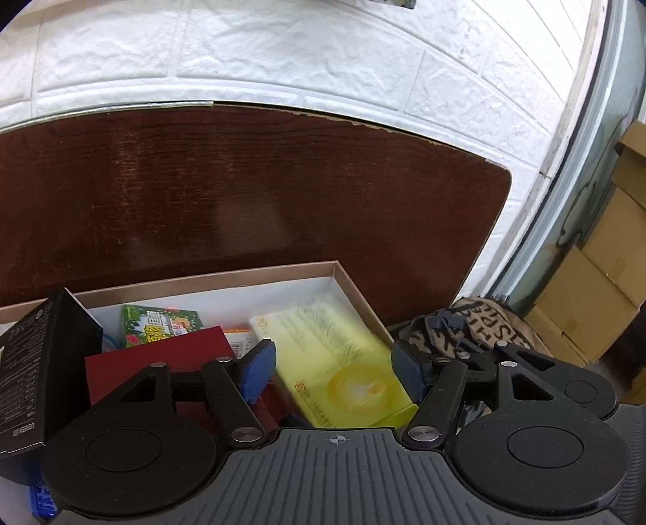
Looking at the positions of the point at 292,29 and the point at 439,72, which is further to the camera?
the point at 439,72

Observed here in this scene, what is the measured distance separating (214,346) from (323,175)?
0.449 feet

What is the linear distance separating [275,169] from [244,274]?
8.1 centimetres

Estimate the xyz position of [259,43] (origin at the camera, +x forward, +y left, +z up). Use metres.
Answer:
(0.152, 0.050, 0.153)

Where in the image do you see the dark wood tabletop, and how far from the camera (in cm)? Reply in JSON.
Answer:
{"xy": [250, 190], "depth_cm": 18.9}

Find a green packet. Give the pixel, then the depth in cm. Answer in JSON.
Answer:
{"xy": [161, 323], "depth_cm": 18.0}

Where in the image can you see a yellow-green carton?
(335, 355)

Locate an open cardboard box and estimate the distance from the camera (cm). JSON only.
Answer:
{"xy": [347, 279], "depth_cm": 24.0}

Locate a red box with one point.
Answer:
(161,359)

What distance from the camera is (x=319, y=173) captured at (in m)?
0.206

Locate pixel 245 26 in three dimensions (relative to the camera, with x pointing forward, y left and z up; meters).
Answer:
(0.139, 0.058, 0.160)

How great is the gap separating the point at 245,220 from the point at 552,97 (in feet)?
1.714

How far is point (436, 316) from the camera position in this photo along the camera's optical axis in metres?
0.384

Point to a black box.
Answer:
(36,363)

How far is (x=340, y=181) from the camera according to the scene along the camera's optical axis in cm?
21.9

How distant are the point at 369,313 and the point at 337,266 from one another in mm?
52

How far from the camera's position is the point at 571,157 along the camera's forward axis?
0.475 meters

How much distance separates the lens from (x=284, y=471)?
0.050 meters

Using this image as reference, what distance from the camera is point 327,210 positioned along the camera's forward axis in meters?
0.231

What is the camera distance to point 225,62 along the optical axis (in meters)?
0.151

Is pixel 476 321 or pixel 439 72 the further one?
pixel 476 321

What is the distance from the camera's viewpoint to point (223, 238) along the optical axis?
20.1 cm

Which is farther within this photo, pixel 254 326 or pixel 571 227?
pixel 571 227
